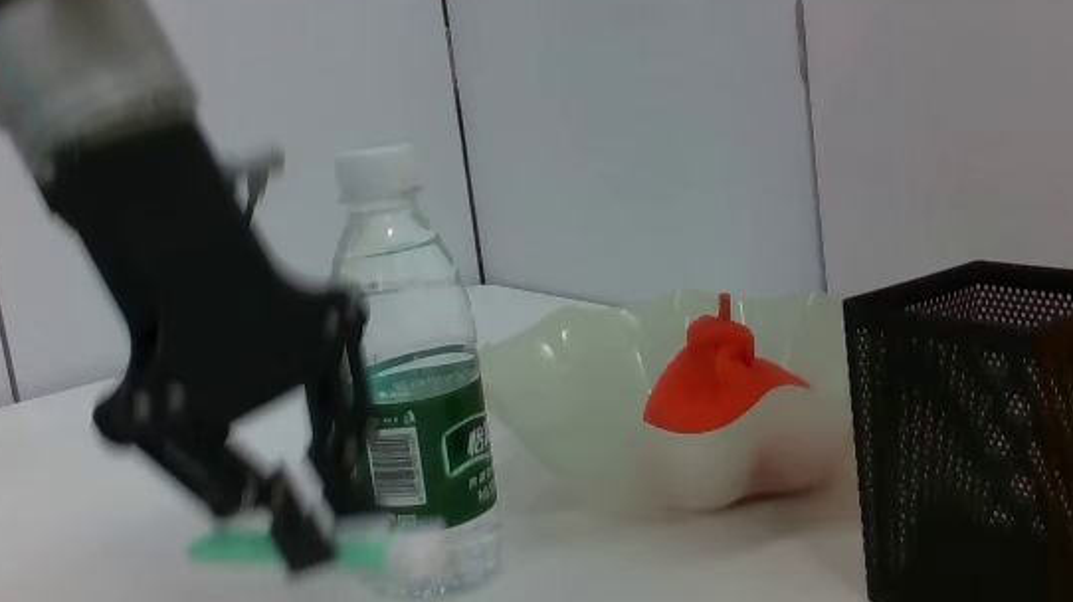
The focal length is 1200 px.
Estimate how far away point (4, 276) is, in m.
0.872
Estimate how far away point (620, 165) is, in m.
0.883
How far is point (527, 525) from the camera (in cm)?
52.9
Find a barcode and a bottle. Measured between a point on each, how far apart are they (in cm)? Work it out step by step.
Barcode: at (392, 448), depth: about 45.9 cm
Bottle: at (428, 464), depth: about 46.0 cm
Gap in the image plane: about 1.5 cm
Depth gap = 46.0 - 45.9 = 0.1 cm
Total distance = sqrt(gap in the image plane^2 + depth gap^2) = sqrt(1.5^2 + 0.1^2) = 1.5 cm
